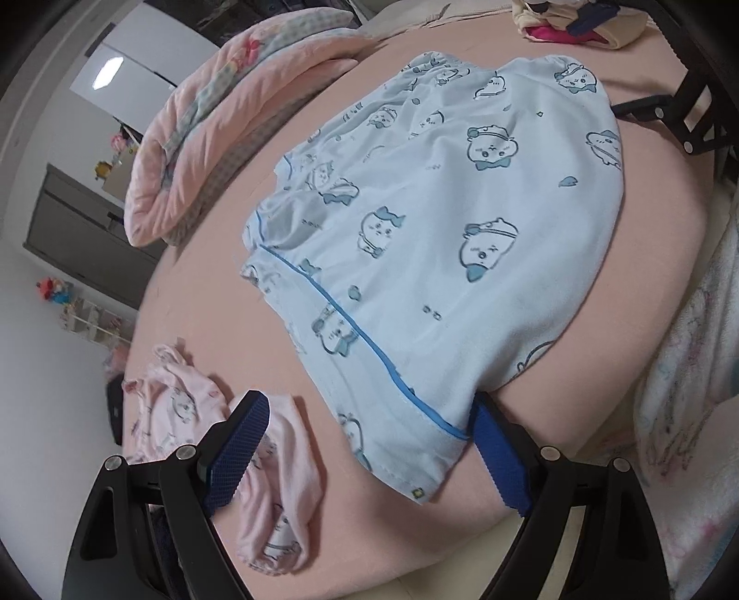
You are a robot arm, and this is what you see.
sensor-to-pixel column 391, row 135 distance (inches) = 9
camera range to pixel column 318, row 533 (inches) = 5
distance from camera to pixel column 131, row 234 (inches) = 24
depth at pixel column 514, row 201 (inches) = 5
